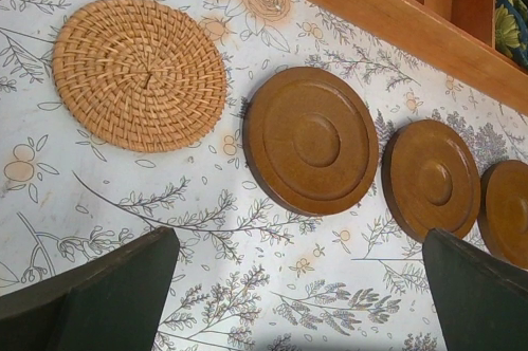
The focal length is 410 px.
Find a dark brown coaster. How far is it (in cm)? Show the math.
Location: (310, 139)
Edge pixels: (311, 68), (311, 215)
Apparent size = 215 − 68 = 147 px
Real size ≈ 10.8 cm
Depth = focal length × real size / apparent size = 410 × 10.8 / 147 = 30.1 cm
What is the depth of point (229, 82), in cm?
27.8
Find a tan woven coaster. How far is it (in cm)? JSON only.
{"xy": [141, 77], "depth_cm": 24.2}
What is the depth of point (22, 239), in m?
0.206
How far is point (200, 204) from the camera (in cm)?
25.5
